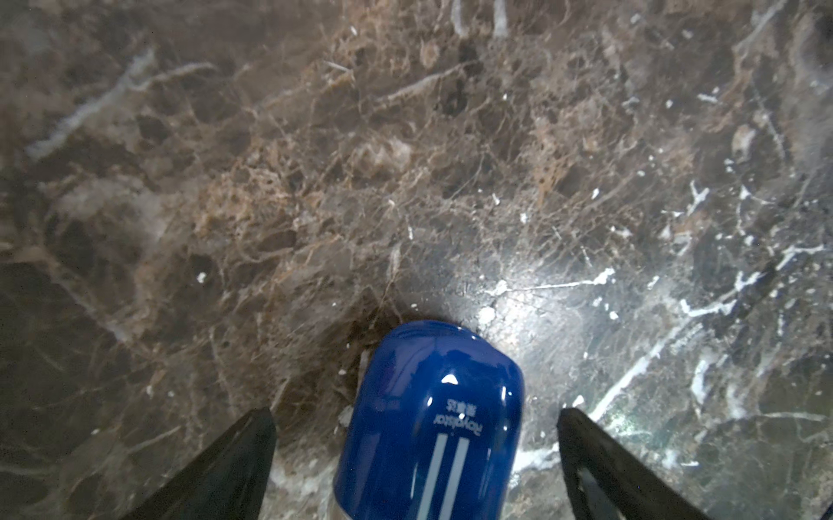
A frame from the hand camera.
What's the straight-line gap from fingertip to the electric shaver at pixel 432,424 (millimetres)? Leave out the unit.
12
